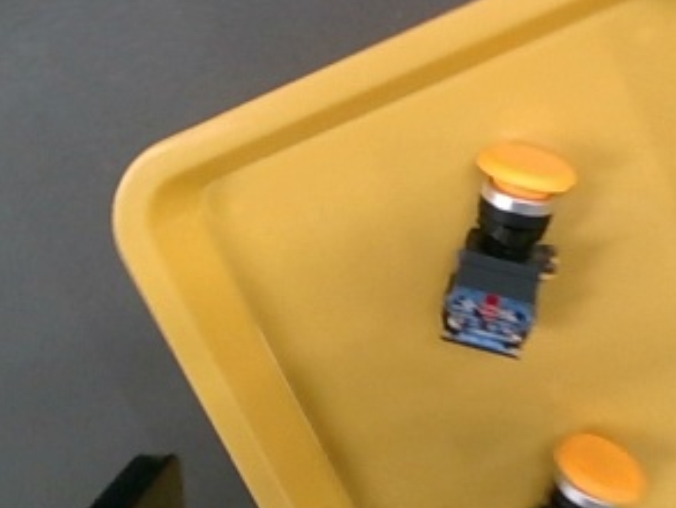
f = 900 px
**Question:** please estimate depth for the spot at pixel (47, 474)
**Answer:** about 46.0 cm

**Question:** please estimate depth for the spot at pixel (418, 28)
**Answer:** about 32.3 cm

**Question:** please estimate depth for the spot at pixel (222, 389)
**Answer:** about 38.7 cm

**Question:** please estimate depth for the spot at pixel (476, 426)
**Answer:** about 39.8 cm

